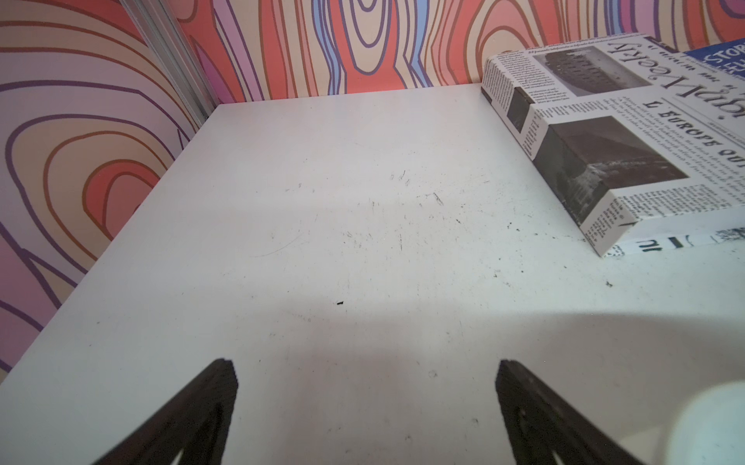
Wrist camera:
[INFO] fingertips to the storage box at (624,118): 27.8 cm
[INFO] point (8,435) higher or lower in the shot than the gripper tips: lower
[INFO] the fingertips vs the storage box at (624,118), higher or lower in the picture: lower
